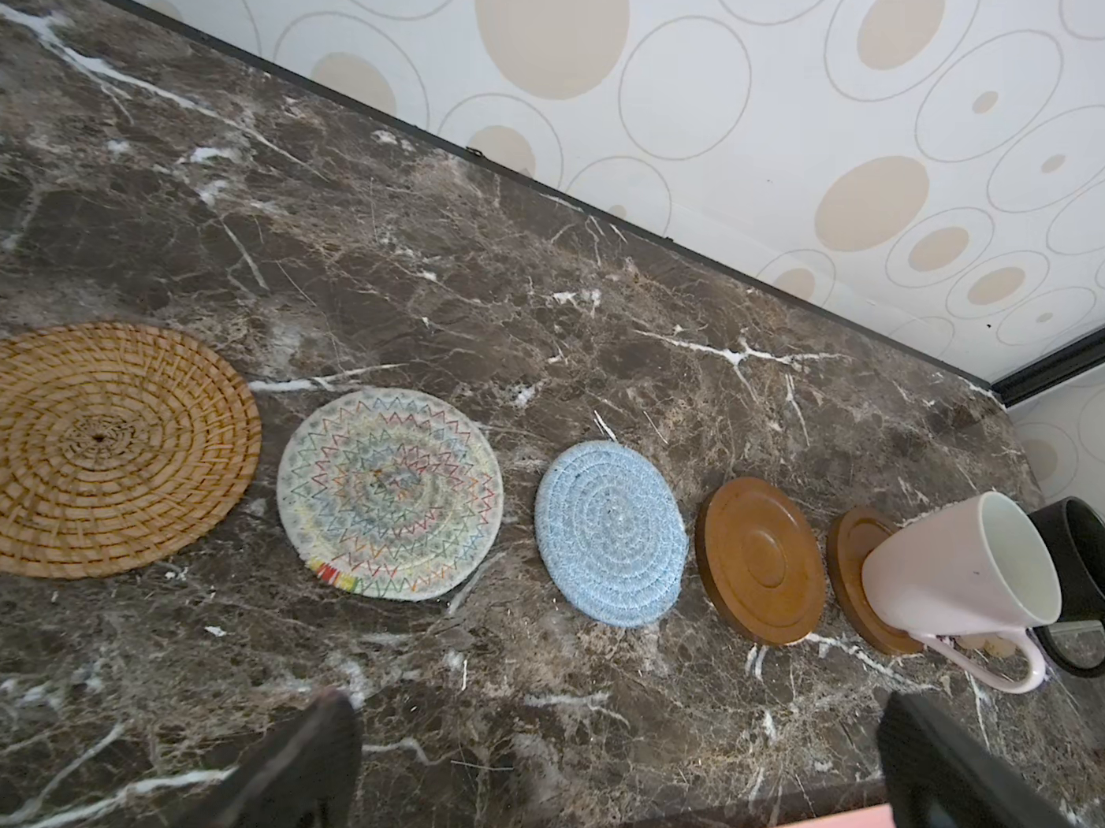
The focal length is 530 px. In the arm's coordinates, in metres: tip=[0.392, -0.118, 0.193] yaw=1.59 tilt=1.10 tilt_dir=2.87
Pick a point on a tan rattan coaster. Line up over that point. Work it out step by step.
Tan rattan coaster: at (83, 439)
Where the gripper would land: (404, 764)
Error right in the picture ~ -0.148 m
Error up in the picture ~ 0.105 m
Picture right, in the arm's axes = (cos(yaw), sin(yaw)) = (cos(1.59), sin(1.59)) = (-0.019, 1.000)
Picture up, in the arm's axes = (-sin(yaw), cos(yaw)) = (-1.000, -0.019)
Move = error right * picture right + error up * picture up = -0.148 * (-0.019, 1.000) + 0.105 * (-1.000, -0.019) = (-0.102, -0.150) m
Target = tip + move = (0.392, -0.118) + (-0.102, -0.150) = (0.290, -0.268) m
Length of the move = sqrt((-0.102)**2 + (-0.150)**2) = 0.181 m
Lined up to begin with (within 0.02 m)? 0.181 >= 0.02, so no
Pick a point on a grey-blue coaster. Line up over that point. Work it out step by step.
Grey-blue coaster: at (614, 545)
Where the gripper would land: (404, 764)
Error right in the picture ~ 0.097 m
Error up in the picture ~ 0.105 m
Picture right, in the arm's axes = (cos(yaw), sin(yaw)) = (cos(1.59), sin(1.59)) = (-0.019, 1.000)
Picture up, in the arm's axes = (-sin(yaw), cos(yaw)) = (-1.000, -0.019)
Move = error right * picture right + error up * picture up = 0.097 * (-0.019, 1.000) + 0.105 * (-1.000, -0.019) = (-0.107, 0.095) m
Target = tip + move = (0.392, -0.118) + (-0.107, 0.095) = (0.285, -0.023) m
Length of the move = sqrt((-0.107)**2 + 0.095**2) = 0.143 m
Lined up to begin with (within 0.02 m)? 0.143 >= 0.02, so no
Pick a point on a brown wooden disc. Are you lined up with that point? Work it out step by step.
Brown wooden disc: at (756, 541)
Where the gripper would land: (404, 764)
Error right in the picture ~ 0.211 m
Error up in the picture ~ 0.127 m
Picture right, in the arm's axes = (cos(yaw), sin(yaw)) = (cos(1.59), sin(1.59)) = (-0.019, 1.000)
Picture up, in the arm's axes = (-sin(yaw), cos(yaw)) = (-1.000, -0.019)
Move = error right * picture right + error up * picture up = 0.211 * (-0.019, 1.000) + 0.127 * (-1.000, -0.019) = (-0.131, 0.209) m
Target = tip + move = (0.392, -0.118) + (-0.131, 0.209) = (0.261, 0.091) m
Length of the move = sqrt((-0.131)**2 + 0.209**2) = 0.247 m
Lined up (within 0.02 m)? 0.247 >= 0.02, so no
